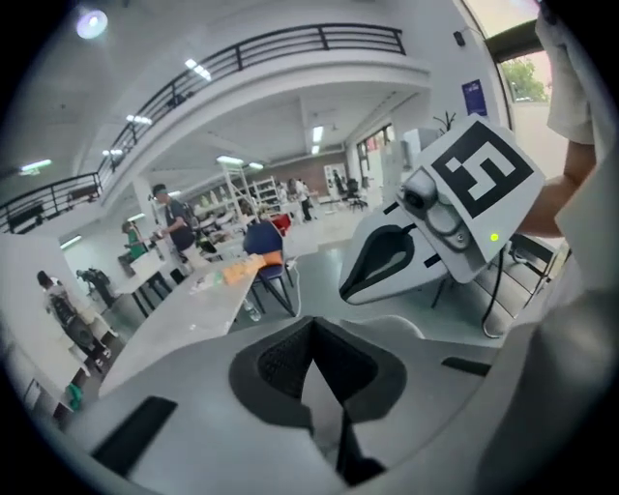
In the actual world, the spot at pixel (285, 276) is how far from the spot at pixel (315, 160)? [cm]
501
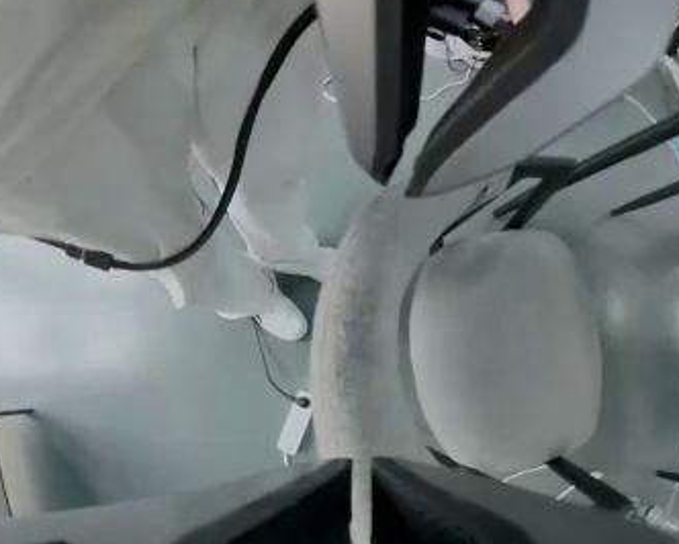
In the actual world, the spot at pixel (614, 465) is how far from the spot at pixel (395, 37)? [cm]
161
